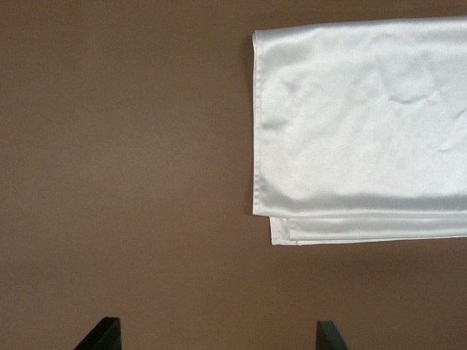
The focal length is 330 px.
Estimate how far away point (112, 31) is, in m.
0.57
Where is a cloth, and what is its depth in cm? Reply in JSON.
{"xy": [384, 118], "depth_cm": 55.5}
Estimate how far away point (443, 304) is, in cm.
57.6
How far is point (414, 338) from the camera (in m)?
0.58
